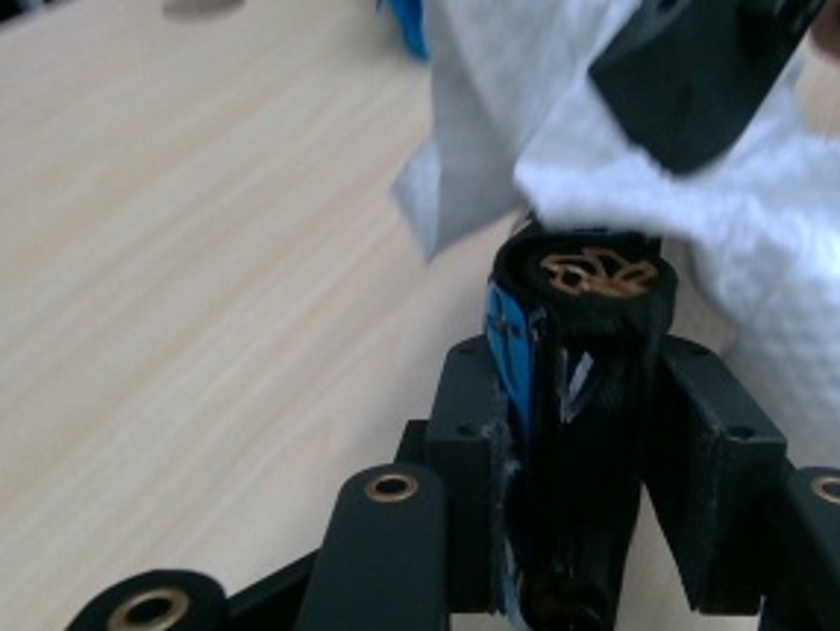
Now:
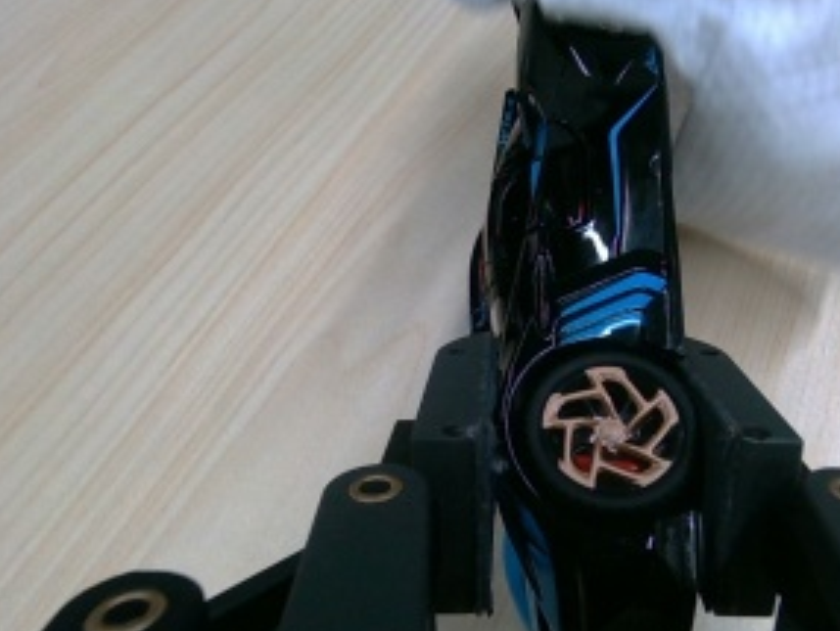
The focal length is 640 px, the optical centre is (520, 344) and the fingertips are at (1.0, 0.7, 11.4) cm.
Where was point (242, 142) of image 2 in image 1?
[264, 249]
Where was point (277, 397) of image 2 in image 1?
[266, 479]
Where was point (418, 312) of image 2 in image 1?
[401, 409]
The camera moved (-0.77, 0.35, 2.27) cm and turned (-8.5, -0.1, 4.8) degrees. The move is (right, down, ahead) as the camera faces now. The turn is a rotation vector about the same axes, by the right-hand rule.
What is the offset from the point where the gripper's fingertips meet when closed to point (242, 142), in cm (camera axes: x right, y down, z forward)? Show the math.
Match in image 1: (264, 249)
Lens distortion: small
Corrected for the turn = (264, 249) rotated by (8.5, 0.1, -4.8) degrees = (246, 172)
Disparity in y = 172 - 142 = 30 px
Pixels from centre = 172 - 344 = -172 px
Depth = (focal length * move down - pixels from centre * move ahead) / disparity = (640 * 0.35 - (-172) * 2.27) / 30 = (224 - (-390.44)) / 30 = 614.44 / 30 = 20.5 cm
Right of the camera = (x - centre x) * depth / focal length = (242 - 520) * 20.5 / 640 = -8.9 cm
Down from the camera = (y - centre y) * depth / focal length = (142 - 344) * 20.5 / 640 = -6.5 cm
From the fingertips = (right, down, depth) - fingertips = (-8.9, -6.5, 20.5) - (1.0, 0.7, 11.4) = (-9.9, -7.2, 9.1) cm
Between the fingers? no
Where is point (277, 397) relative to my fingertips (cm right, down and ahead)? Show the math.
Match in image 1: (266, 479)
Lens distortion: small
Corrected for the turn = (266, 479) rotated by (8.5, 0.1, -4.8) degrees = (281, 402)
Disparity in y = 402 - 397 = 5 px, too small to triangulate
Depth: about 16.0 cm
Right of the camera = (x - centre x) * depth / focal length = (277 - 520) * 16.0 / 640 = -6.1 cm
Down from the camera = (y - centre y) * depth / focal length = (397 - 344) * 16.0 / 640 = 1.3 cm
From the fingertips = (right, down, depth) - fingertips = (-6.1, 1.3, 16.0) - (1.0, 0.7, 11.4) = (-7.1, 0.6, 4.6) cm
Between the fingers? no
